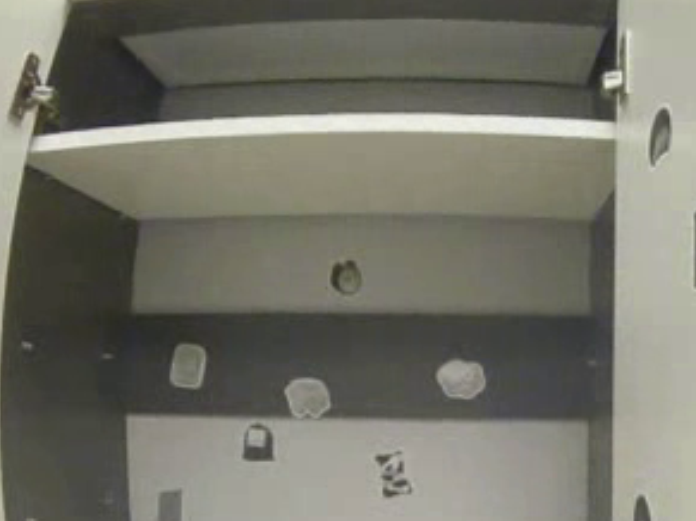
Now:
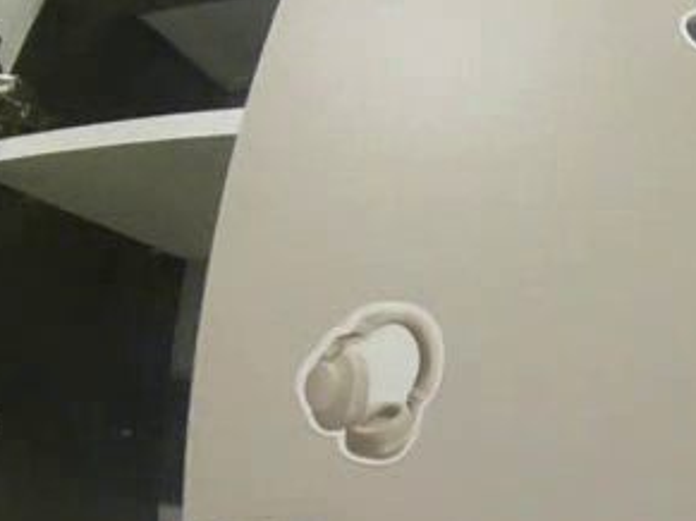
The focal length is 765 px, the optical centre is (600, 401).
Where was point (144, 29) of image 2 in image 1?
[120, 47]
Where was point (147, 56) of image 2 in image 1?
[119, 64]
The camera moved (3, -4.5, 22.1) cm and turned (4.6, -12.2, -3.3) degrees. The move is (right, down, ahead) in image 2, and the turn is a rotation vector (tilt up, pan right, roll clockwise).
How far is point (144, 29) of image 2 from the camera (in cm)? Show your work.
Match in image 1: (120, 47)
Lens distortion: too large to triangulate
Depth by eye ≈ 42.2 cm
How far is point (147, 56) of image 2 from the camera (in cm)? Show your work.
Match in image 1: (119, 64)
Lens distortion: too large to triangulate
Depth by eye ≈ 43.6 cm
